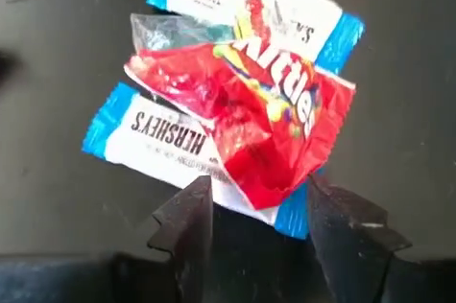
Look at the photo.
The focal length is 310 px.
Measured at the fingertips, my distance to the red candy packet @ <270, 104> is 0.032 m.
